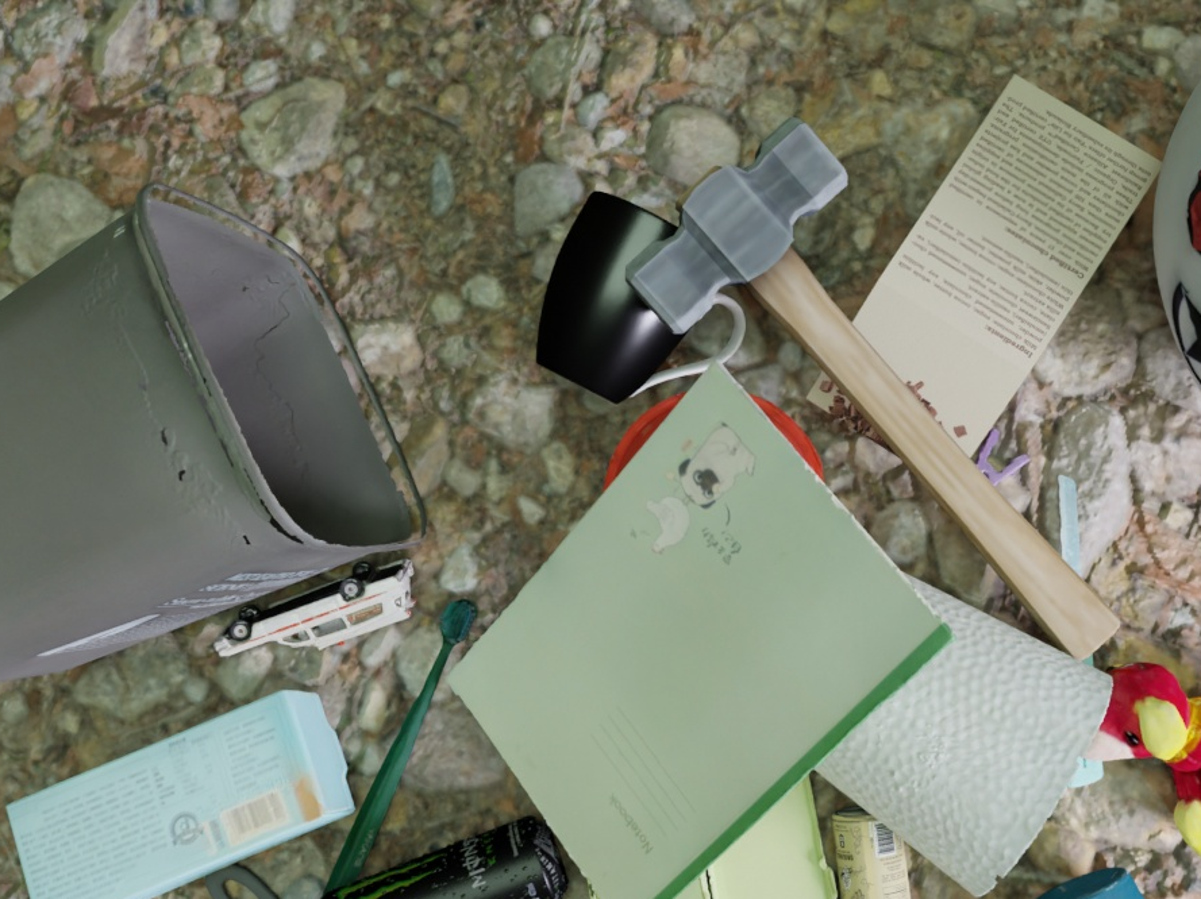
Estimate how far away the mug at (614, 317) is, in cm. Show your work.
Edge pixels: (659, 218), (576, 385)
Real span ≈ 10.7 cm
Apparent span = √((659 − 576)² + (385 − 218)²) = 186 px
Focal length ≈ 1240 px
Distance = focal length × real span ÷ apparent span = 1240 × 10.7 ÷ 186 = 71.3 cm
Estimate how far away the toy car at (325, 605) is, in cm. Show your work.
Edge pixels: (214, 649), (414, 574)
Real span ≈ 12.3 cm
Apparent span = √((414 − 214)² + (649 − 574)²) = 214 px
Distance = focal length × real span ÷ apparent span = 1240 × 12.3 ÷ 214 = 71.3 cm
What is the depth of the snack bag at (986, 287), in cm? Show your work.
Edge pixels: (1092, 120), (913, 391)
Real span ≈ 18.3 cm
Apparent span = √((1092 − 913)² + (391 − 120)²) = 325 px
Distance = focal length × real span ÷ apparent span = 1240 × 18.3 ÷ 325 = 69.8 cm
